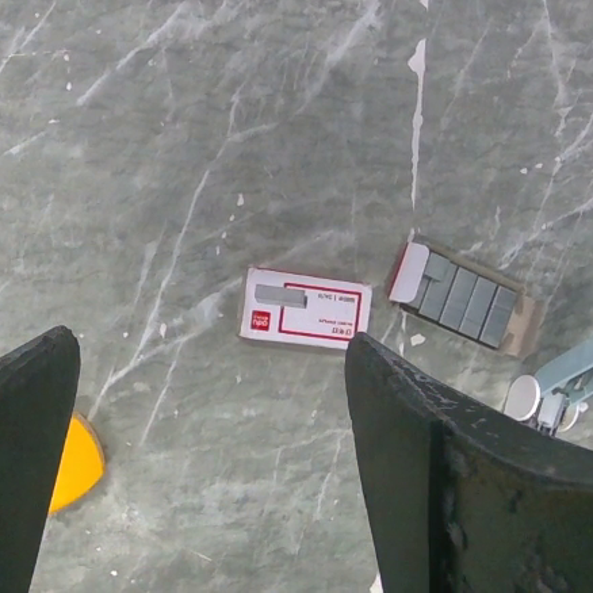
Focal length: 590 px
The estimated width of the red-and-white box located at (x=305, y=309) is 3.6 cm.
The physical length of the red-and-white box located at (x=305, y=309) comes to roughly 6.8 cm.
